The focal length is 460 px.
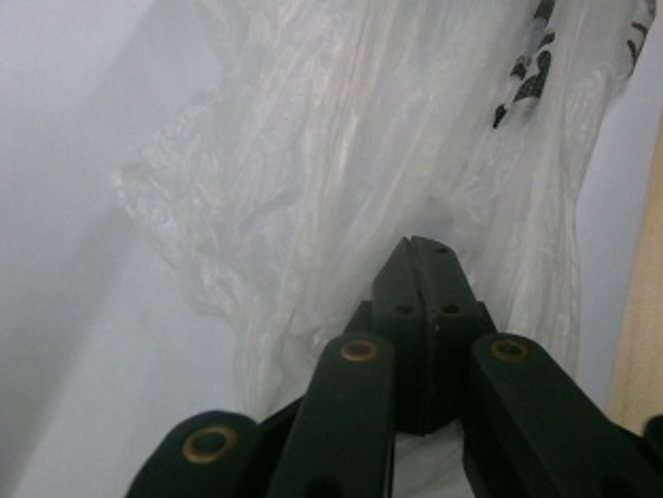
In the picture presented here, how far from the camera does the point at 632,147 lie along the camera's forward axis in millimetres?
130

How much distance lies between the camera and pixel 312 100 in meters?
0.120

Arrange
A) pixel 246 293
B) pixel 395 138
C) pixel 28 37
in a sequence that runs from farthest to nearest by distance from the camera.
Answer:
pixel 28 37 → pixel 395 138 → pixel 246 293

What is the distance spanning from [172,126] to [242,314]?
0.166ft

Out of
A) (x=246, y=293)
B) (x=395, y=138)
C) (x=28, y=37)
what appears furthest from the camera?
(x=28, y=37)

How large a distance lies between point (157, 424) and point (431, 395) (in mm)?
65

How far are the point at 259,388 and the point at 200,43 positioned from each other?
0.094 meters

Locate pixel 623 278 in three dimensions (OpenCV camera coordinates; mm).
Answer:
(79, 8, 119)

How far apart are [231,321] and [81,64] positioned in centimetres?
9.6

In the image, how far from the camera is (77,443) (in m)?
0.105

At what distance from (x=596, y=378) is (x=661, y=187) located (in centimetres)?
7.8

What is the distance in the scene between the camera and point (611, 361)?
0.109 m

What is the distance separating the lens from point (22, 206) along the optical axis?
123mm

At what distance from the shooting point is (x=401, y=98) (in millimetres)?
123

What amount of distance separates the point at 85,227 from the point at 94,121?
32 mm

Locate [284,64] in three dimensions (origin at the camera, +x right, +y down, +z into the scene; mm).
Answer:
(-12, -49, 124)

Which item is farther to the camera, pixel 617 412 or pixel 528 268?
pixel 617 412

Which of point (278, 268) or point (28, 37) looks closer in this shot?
point (278, 268)

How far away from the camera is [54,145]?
0.422 feet

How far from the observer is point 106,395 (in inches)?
4.26

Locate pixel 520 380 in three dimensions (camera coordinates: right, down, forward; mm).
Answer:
(26, 18, 63)

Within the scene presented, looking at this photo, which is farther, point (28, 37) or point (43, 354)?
point (28, 37)

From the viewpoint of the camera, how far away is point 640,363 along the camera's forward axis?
122mm
